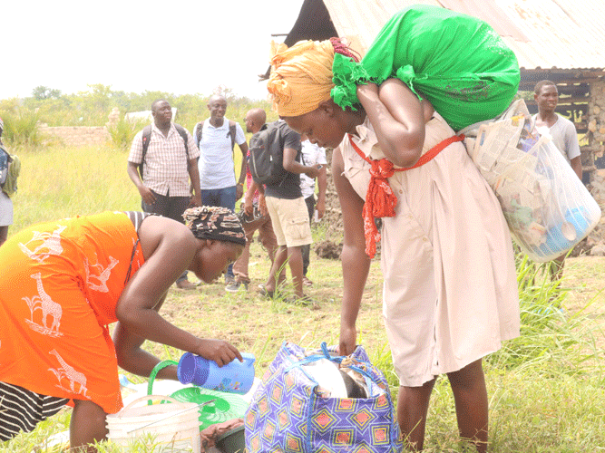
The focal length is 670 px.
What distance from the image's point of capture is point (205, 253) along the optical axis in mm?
2665

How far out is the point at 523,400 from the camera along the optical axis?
3.06 m

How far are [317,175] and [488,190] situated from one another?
13.8 ft

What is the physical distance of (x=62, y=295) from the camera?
247 centimetres

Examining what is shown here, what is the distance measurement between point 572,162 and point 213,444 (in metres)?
4.31

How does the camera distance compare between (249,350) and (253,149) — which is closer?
(249,350)

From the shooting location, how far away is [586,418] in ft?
9.48

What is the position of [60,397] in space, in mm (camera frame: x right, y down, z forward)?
(-919, 649, 2582)

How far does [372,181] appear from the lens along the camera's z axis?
2283 millimetres

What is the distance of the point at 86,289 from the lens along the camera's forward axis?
2.57 m

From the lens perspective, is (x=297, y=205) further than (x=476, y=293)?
Yes

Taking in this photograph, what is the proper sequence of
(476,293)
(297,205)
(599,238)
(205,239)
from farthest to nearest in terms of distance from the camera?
1. (599,238)
2. (297,205)
3. (205,239)
4. (476,293)

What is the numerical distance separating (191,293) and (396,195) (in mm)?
4739

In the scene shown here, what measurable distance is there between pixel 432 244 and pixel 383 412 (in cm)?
60

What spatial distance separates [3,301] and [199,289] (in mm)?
4559

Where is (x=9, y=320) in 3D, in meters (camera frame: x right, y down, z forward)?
(-1.06, 0.34, 2.47)

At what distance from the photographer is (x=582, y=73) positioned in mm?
9708

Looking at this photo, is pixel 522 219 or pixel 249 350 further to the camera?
pixel 249 350

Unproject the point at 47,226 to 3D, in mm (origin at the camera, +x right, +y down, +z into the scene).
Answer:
(-982, -2, 2623)

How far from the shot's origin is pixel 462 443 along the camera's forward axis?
2.56 metres

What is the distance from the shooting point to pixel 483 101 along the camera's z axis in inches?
84.2

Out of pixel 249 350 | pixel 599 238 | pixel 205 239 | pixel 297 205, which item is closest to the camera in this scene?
pixel 205 239

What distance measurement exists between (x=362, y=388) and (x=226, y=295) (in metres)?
4.30
